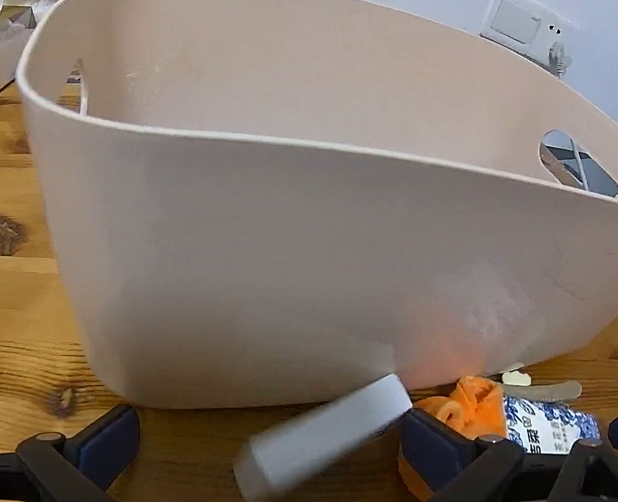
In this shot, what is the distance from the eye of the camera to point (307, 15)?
25.2 centimetres

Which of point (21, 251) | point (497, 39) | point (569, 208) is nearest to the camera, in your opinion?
point (569, 208)

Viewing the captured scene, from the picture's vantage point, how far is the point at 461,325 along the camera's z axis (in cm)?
14.4

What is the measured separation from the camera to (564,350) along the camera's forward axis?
0.215 m

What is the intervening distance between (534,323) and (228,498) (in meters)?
0.133

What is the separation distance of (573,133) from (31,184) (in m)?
0.352

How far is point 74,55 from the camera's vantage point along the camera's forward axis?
0.156 meters

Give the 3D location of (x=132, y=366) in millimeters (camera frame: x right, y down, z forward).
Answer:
(-52, 34, 125)

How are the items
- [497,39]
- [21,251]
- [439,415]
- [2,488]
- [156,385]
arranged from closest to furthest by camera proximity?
[2,488], [156,385], [439,415], [21,251], [497,39]

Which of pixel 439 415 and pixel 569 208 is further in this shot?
pixel 439 415

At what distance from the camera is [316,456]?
0.131 meters

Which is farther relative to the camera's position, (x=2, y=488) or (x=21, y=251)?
(x=21, y=251)

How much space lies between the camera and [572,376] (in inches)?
9.15

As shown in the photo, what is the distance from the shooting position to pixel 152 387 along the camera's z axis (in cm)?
13.6

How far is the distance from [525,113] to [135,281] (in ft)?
1.008

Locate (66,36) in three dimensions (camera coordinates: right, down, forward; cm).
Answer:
(-8.9, -8.5, 14.2)

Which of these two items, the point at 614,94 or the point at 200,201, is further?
the point at 614,94

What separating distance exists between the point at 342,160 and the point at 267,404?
0.108 m

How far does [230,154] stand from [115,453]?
9.3 centimetres

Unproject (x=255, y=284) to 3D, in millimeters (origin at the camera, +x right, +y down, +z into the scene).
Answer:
(-12, 8, 104)

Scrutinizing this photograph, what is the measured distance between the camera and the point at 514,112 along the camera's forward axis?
308 millimetres

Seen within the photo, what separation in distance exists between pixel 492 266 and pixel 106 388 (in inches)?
5.68

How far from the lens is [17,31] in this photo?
319mm
